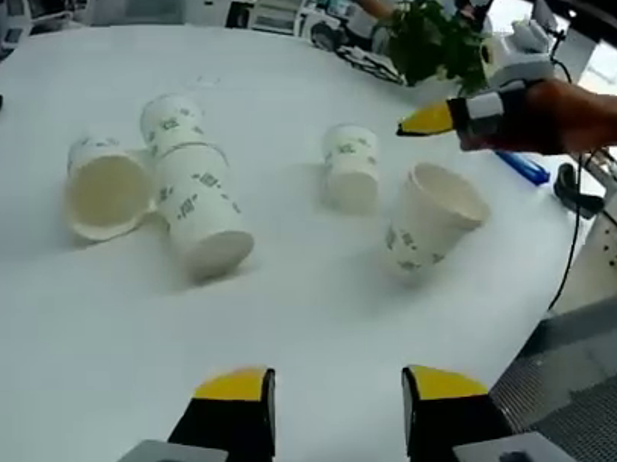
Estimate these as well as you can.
Can you estimate how wide the upturned cup actually is?
(a) 8.5 cm (b) 5.6 cm (c) 12.9 cm (d) 3.6 cm
=> b
Please compute the straight-line distance between the green potted plant @ (436,38) and the upturned cup @ (353,169).
(a) 57.2 cm (b) 17.6 cm (c) 31.8 cm (d) 9.8 cm
=> a
At what distance from the camera does the upturned cup appear?
(a) 16.9 cm (b) 115.8 cm (c) 61.0 cm (d) 32.1 cm
=> d
